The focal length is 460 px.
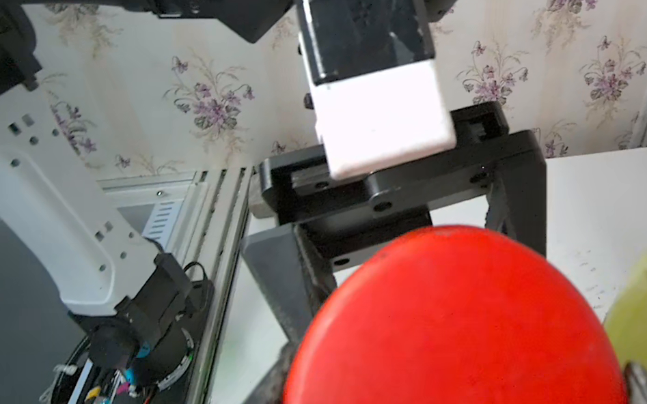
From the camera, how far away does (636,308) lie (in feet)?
0.786

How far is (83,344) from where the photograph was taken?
65.8 centimetres

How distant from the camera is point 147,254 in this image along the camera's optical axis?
52.0 centimetres

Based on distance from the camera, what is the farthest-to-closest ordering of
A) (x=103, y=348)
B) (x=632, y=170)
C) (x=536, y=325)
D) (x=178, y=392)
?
1. (x=632, y=170)
2. (x=178, y=392)
3. (x=103, y=348)
4. (x=536, y=325)

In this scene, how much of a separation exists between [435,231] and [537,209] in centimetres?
12.0

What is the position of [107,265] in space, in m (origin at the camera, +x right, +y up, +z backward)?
(-0.174, -0.045, -0.483)

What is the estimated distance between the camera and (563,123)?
752 mm

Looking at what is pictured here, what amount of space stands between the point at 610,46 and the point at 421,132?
0.732m

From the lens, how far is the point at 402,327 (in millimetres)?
83

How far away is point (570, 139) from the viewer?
0.775 m

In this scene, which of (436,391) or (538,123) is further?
(538,123)

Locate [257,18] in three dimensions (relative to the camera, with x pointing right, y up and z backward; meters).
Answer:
(-0.030, 0.082, -0.226)

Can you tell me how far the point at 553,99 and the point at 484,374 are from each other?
0.768 meters

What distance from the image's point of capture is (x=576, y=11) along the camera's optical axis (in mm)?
617

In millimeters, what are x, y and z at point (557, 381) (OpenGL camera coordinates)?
(40, -29, -76)

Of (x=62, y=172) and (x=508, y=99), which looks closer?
(x=62, y=172)

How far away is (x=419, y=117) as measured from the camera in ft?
0.364

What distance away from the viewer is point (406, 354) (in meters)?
0.082

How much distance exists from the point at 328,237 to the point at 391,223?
0.027 m

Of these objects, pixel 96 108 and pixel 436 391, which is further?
pixel 96 108

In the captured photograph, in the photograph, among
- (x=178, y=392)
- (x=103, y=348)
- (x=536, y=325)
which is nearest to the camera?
(x=536, y=325)

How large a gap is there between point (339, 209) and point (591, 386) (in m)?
0.124

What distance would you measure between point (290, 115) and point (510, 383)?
0.726 meters
